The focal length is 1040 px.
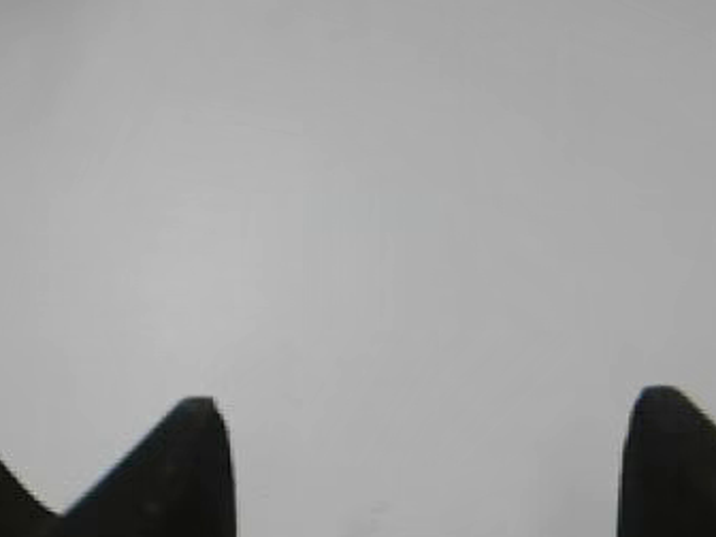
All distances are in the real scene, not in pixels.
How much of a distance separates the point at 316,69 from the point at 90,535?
0.936 ft

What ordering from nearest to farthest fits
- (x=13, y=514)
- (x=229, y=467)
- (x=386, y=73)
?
1. (x=229, y=467)
2. (x=13, y=514)
3. (x=386, y=73)

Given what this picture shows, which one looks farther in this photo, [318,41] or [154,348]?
[318,41]

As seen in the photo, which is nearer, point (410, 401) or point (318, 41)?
point (410, 401)

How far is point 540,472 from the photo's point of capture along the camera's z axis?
12.22 inches

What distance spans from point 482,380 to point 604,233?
0.210 feet

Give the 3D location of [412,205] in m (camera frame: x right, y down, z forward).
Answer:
(0.018, -0.021, 0.341)

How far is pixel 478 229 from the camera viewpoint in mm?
338

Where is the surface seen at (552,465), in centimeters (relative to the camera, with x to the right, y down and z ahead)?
(5.9, 5.9, 31.1)

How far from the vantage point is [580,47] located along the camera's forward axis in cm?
36.0

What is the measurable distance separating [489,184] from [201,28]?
11.4 centimetres

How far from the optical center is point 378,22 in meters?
0.366

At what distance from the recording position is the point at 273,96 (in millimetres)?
357

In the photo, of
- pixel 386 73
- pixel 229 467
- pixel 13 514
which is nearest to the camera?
pixel 229 467

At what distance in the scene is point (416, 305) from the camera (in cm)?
32.9

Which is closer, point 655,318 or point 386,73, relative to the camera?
point 655,318

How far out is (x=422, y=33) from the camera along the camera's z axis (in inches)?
14.32

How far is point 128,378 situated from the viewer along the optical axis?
0.325 meters

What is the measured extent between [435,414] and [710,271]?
0.101 metres

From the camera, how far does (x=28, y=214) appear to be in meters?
0.345

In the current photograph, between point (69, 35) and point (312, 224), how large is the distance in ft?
0.360

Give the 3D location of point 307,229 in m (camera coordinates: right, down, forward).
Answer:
(-0.016, -0.013, 0.340)

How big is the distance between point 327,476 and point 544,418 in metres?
0.068
